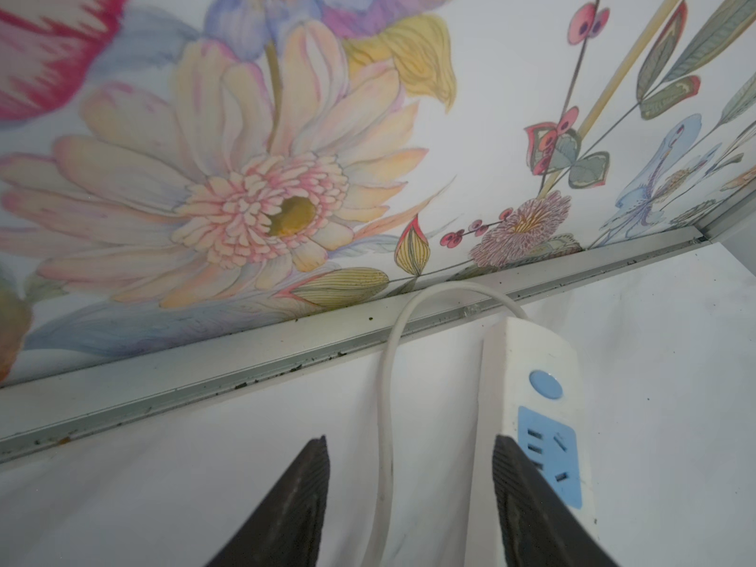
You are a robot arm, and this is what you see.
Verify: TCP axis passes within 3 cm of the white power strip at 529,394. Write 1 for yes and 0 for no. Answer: 0
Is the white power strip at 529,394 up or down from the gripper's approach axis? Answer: down
